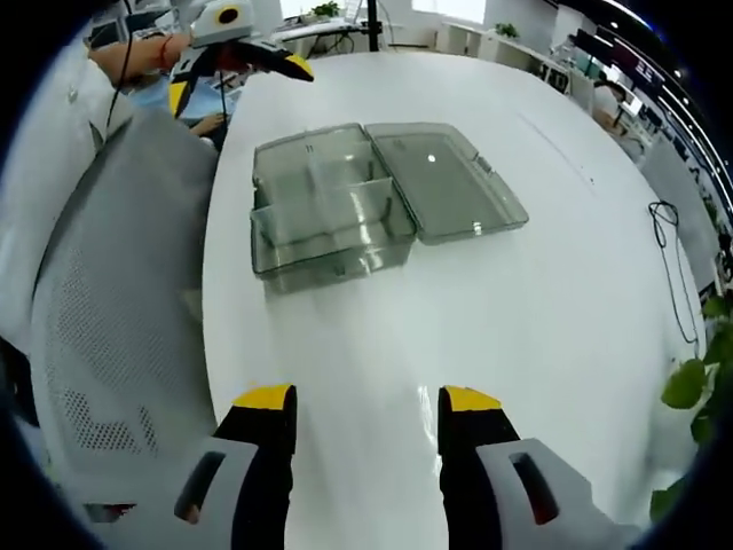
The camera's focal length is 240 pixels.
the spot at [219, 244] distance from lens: 0.22 m.
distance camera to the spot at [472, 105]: 0.34 m.
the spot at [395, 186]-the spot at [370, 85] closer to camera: The spot at [395, 186].
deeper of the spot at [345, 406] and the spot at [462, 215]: The spot at [462, 215].
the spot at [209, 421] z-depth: 0.15 m.
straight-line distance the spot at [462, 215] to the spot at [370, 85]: 0.39 m.
